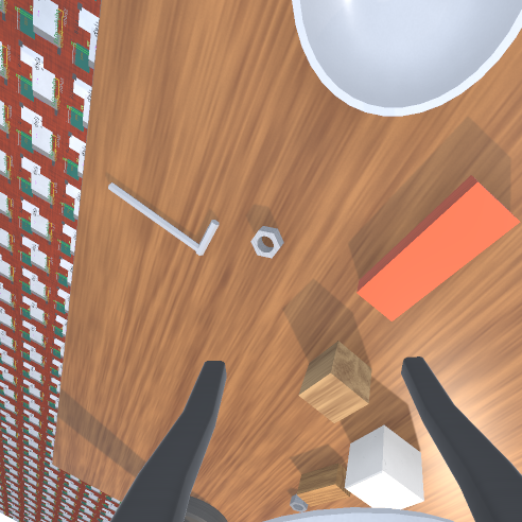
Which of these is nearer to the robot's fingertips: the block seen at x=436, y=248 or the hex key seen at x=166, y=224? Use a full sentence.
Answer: Of the block seen at x=436, y=248 and the hex key seen at x=166, y=224, the manipulator's fingertips sit nearer to the block.
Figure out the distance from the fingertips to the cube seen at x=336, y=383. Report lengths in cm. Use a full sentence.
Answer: The separation between the fingertips and the cube seen at x=336, y=383 measures 7.4 cm.
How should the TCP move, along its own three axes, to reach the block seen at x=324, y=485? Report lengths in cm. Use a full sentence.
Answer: For the tool tip to get to the block seen at x=324, y=485, move it 1.8 cm to the right, 19.3 cm down and 6.9 cm forward.
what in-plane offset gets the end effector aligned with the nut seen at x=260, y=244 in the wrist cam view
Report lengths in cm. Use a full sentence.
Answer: In its own frame, the gripper should go toward the nut seen at x=260, y=244 by 2.7 cm to the left and 2.3 cm up.
